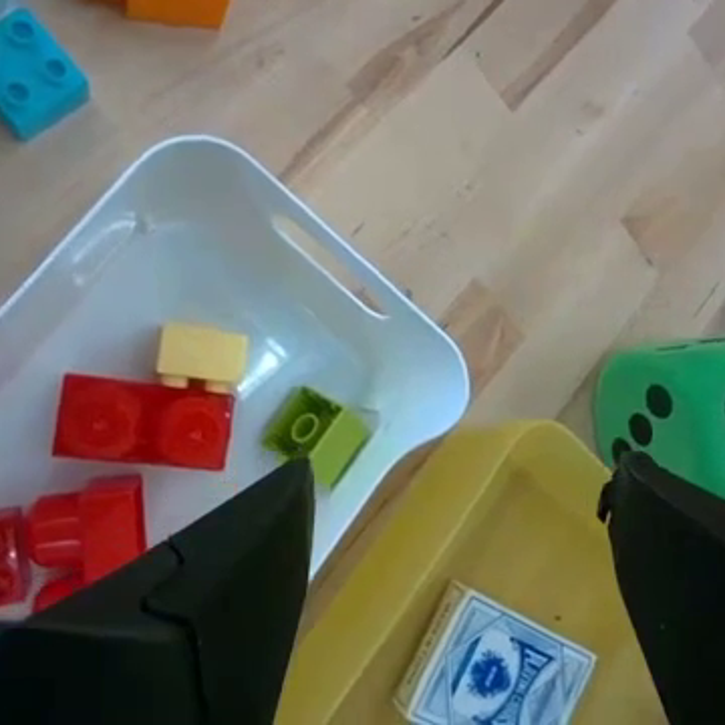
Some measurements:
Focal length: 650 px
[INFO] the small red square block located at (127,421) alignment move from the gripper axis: Left: 10.7 centimetres / down: 4.1 centimetres.
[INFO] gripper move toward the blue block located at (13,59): Left: 15.1 centimetres / up: 8.1 centimetres / forward: 16.1 centimetres.
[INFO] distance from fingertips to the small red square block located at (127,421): 16.2 centimetres.
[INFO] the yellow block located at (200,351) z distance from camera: 24.5 centimetres.
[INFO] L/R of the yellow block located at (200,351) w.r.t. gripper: Left.
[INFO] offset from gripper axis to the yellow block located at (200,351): Left: 8.6 centimetres / down: 2.2 centimetres.
